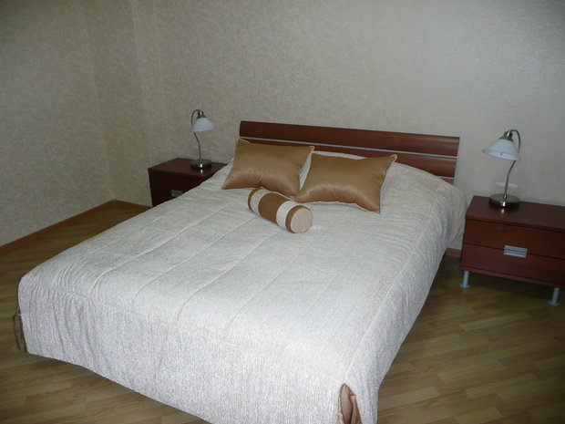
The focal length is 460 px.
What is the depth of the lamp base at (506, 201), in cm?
297.7
